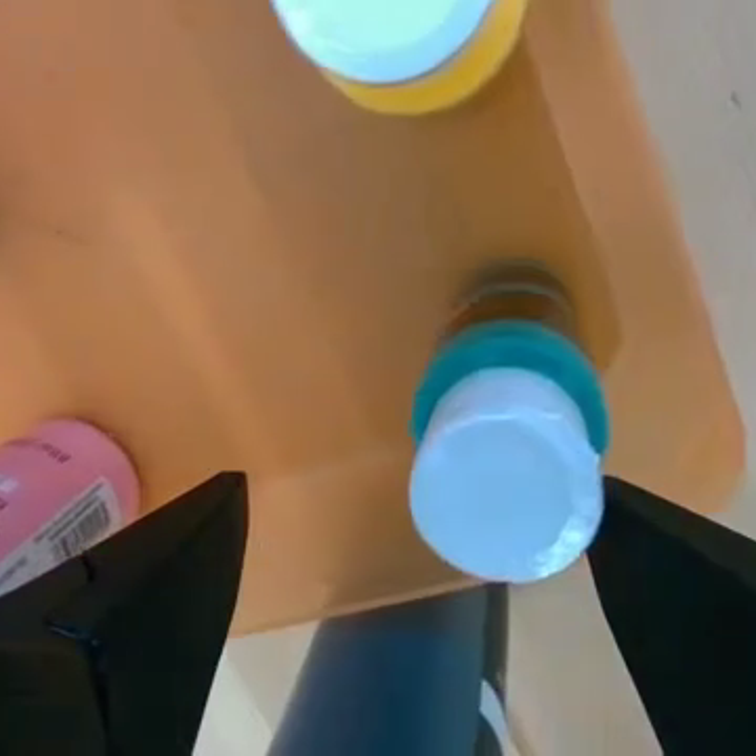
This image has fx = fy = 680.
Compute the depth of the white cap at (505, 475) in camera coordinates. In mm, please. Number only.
93
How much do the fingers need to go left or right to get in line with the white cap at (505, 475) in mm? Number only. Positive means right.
11
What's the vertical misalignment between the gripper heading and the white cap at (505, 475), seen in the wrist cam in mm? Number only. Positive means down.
-12
